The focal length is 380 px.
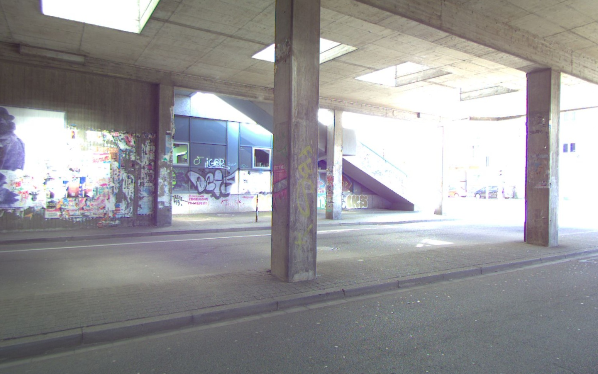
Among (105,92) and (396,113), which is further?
(396,113)

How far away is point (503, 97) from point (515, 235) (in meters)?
6.82

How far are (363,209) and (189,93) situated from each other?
9.91 meters

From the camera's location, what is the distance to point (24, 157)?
33.9ft

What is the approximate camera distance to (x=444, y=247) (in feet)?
26.8

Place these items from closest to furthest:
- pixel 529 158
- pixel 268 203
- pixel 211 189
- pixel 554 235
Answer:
1. pixel 268 203
2. pixel 529 158
3. pixel 554 235
4. pixel 211 189

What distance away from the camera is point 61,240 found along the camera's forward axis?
9205 millimetres

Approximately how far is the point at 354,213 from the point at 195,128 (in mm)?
7983

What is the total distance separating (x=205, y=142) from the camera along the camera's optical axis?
16705mm

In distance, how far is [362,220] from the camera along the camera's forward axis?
50.9 feet

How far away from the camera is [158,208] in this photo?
477 inches

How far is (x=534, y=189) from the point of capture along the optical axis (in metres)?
9.26

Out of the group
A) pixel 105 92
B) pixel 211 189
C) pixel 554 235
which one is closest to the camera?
pixel 554 235

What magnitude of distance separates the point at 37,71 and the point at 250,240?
7.60 metres

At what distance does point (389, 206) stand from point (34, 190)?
1719cm

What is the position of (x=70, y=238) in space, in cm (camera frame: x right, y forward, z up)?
(-572, 938, -125)

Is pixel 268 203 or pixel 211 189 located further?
pixel 211 189

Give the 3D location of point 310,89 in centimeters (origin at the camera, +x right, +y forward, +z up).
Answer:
(16, 537, 132)

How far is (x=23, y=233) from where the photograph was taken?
9661 millimetres

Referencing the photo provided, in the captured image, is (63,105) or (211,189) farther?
(211,189)

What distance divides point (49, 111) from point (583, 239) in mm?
14631

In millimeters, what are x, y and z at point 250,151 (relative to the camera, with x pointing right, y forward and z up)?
(-2325, 17945, 1637)

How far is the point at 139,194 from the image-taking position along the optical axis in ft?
39.4
